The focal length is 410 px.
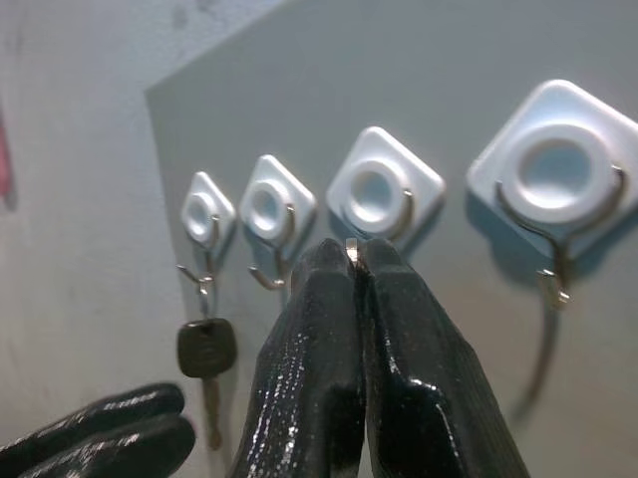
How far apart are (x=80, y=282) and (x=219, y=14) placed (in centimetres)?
35.0

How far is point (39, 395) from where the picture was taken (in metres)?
0.651

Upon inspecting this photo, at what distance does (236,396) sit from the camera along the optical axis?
0.250 m

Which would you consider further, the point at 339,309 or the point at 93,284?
the point at 93,284

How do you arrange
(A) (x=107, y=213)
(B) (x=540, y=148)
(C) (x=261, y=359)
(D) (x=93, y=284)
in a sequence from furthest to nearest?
(D) (x=93, y=284) > (A) (x=107, y=213) > (B) (x=540, y=148) > (C) (x=261, y=359)

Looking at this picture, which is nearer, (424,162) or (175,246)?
(424,162)

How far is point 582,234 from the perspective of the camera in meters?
0.116

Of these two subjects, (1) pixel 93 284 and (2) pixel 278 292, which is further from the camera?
(1) pixel 93 284

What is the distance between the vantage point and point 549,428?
0.130 meters

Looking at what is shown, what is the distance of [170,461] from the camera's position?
0.522 ft

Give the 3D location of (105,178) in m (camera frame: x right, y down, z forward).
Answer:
(-0.190, -0.050, 0.355)

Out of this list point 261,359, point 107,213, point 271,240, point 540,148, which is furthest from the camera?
point 107,213

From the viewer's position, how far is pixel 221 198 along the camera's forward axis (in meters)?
0.230

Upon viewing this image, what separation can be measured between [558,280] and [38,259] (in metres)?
0.617

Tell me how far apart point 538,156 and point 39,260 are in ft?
2.005

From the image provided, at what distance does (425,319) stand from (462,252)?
0.271 ft

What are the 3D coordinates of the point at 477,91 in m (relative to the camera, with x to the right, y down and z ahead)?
(0.052, -0.047, 0.130)

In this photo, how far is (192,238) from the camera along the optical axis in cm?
24.8

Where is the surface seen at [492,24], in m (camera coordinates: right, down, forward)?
(0.055, -0.066, 0.124)

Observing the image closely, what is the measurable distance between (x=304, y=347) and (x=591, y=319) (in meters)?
0.100

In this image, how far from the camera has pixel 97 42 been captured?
1.063ft

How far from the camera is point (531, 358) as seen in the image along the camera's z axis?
0.429ft

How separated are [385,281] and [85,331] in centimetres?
47.9
